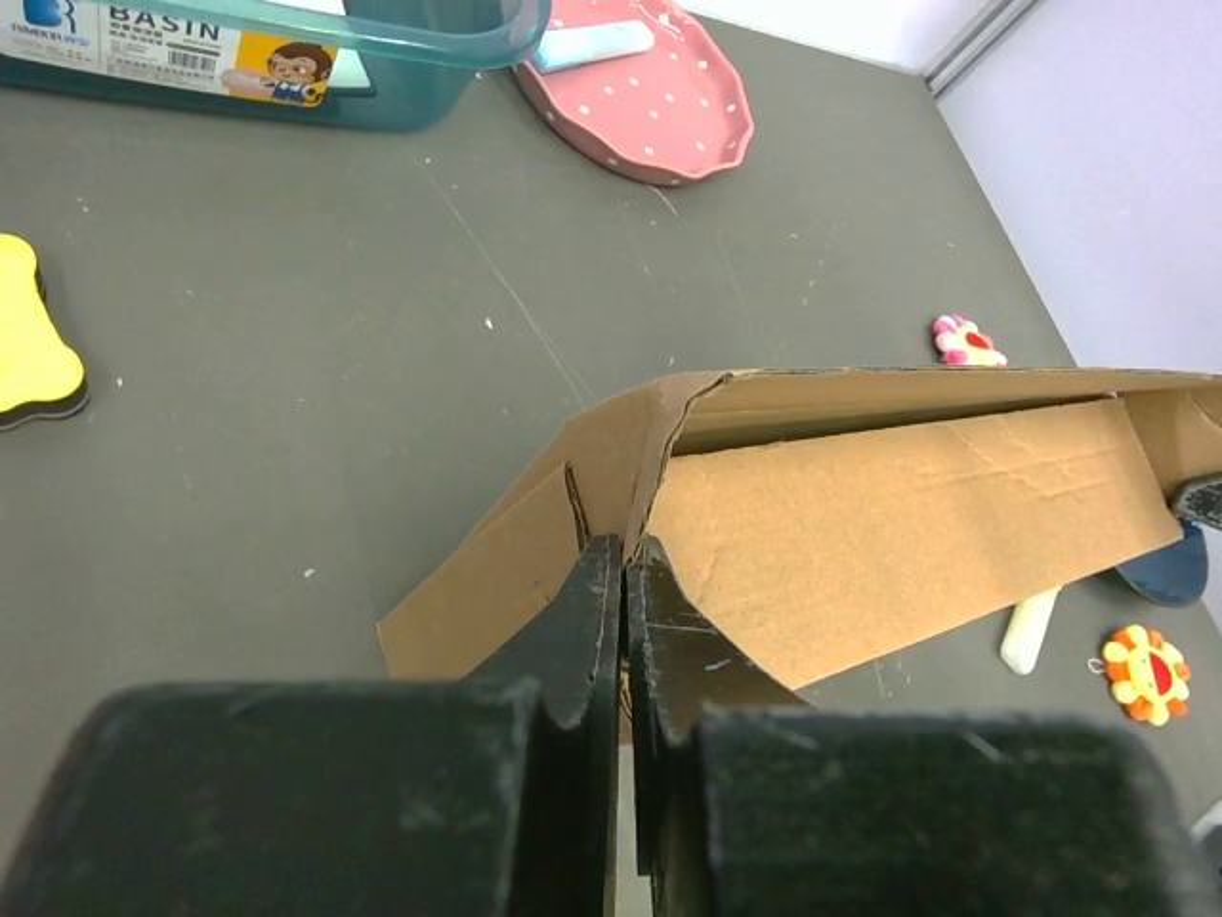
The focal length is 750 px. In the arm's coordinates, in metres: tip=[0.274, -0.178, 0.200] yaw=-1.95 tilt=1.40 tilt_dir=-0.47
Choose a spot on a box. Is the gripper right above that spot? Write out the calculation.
Box: pixel (846, 514)
Where the gripper would land: (625, 556)
Offset right in the picture ≈ 0.076 m
Offset up in the picture ≈ 0.031 m
Picture right, in the arm's axes = (cos(yaw), sin(yaw)) = (cos(-1.95), sin(-1.95)) = (-0.370, -0.929)
Picture up, in the arm's axes = (-sin(yaw), cos(yaw)) = (0.929, -0.370)
Move = offset right · picture right + offset up · picture up = 0.076 · (-0.370, -0.929) + 0.031 · (0.929, -0.370) = (0.001, -0.082) m
Goal = tip + move = (0.274, -0.178) + (0.001, -0.082) = (0.275, -0.260) m
Length of the move = √(0.001² + (-0.082)²) = 0.082 m
Lined up (within 0.02 m)? 0.082 ≥ 0.02, so no
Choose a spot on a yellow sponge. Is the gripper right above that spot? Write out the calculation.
Yellow sponge: pixel (44, 383)
Where the gripper would land: (625, 556)
Offset right in the picture ≈ -0.150 m
Offset up in the picture ≈ 0.095 m
Picture right, in the arm's axes = (cos(yaw), sin(yaw)) = (cos(-1.95), sin(-1.95)) = (-0.370, -0.929)
Picture up, in the arm's axes = (-sin(yaw), cos(yaw)) = (0.929, -0.370)
Move = offset right · picture right + offset up · picture up = -0.150 · (-0.370, -0.929) + 0.095 · (0.929, -0.370) = (0.144, 0.104) m
Goal = tip + move = (0.274, -0.178) + (0.144, 0.104) = (0.418, -0.074) m
Length of the move = √(0.144² + 0.104²) = 0.178 m
Lined up (within 0.02 m)? 0.178 ≥ 0.02, so no
